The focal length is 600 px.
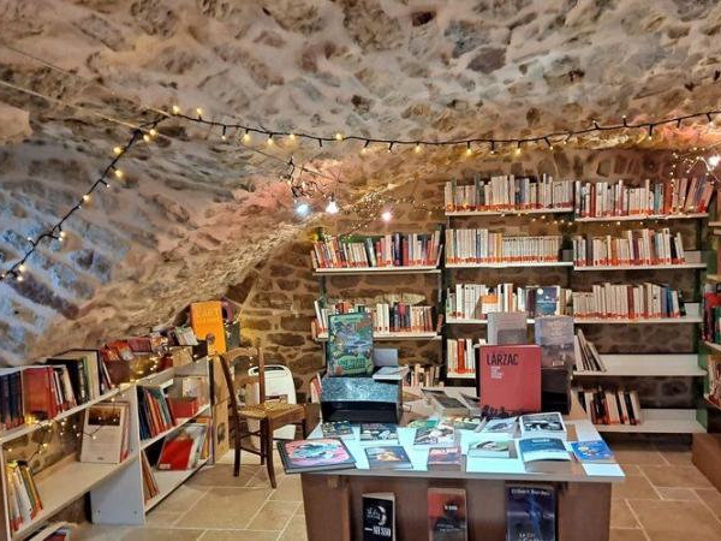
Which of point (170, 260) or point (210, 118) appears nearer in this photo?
point (210, 118)

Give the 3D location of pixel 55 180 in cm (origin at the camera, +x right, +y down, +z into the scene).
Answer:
(-151, -44, 301)

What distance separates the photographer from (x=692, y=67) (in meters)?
2.92

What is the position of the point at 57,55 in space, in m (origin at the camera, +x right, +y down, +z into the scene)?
(-0.98, -0.69, 1.96)

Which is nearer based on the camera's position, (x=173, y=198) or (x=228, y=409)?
(x=173, y=198)

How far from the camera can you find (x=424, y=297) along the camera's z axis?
5509 mm

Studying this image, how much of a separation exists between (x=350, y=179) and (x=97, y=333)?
6.26 ft

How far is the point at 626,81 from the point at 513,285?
2.52 metres

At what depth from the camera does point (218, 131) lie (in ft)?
9.03

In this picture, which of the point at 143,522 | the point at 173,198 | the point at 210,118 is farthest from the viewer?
the point at 143,522

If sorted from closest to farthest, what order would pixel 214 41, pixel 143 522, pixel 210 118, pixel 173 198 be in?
pixel 214 41
pixel 210 118
pixel 173 198
pixel 143 522

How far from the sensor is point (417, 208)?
5.44 metres

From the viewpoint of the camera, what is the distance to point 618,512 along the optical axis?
3.86 metres

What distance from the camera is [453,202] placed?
5143 mm

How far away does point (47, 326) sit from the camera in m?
3.27

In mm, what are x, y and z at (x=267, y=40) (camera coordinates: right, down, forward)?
(-344, -851, 2239)

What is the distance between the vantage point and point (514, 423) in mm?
2748

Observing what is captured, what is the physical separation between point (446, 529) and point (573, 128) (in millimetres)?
2577

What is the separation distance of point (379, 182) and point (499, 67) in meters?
1.78

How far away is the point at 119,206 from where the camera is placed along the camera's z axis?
323 cm

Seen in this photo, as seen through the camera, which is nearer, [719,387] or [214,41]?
[214,41]

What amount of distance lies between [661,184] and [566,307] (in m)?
1.25

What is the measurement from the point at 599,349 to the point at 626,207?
1269 millimetres
